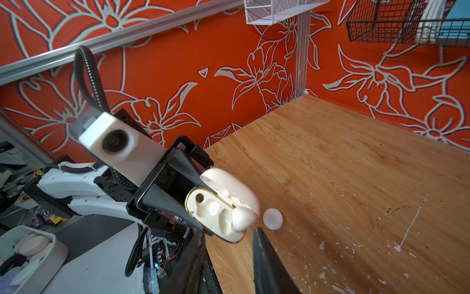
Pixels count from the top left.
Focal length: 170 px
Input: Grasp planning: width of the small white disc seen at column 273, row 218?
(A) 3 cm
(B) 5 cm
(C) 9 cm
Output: B
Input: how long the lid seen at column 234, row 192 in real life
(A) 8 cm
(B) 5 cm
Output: B
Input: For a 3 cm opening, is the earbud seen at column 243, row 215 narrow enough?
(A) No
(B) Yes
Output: B
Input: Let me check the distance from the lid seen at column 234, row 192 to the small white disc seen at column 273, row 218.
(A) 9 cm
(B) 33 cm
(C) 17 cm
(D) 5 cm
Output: B
